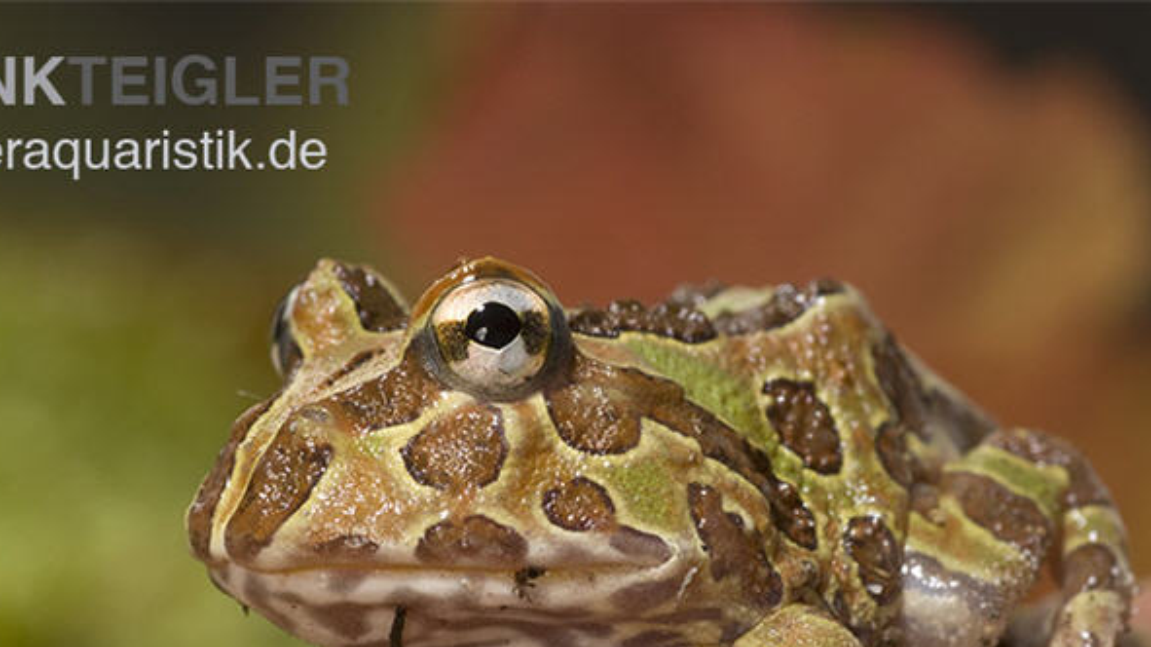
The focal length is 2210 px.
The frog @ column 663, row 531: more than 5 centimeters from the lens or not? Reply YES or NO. YES.
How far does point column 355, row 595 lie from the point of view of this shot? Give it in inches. Approximately 3.6 inches.
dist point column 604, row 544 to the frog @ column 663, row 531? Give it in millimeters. Approximately 3 millimeters.
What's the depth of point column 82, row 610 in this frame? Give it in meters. Approximately 0.132 meters.
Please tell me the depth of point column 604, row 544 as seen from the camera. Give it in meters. Approximately 0.093 meters.
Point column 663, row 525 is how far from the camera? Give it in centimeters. Approximately 9.5 centimeters.
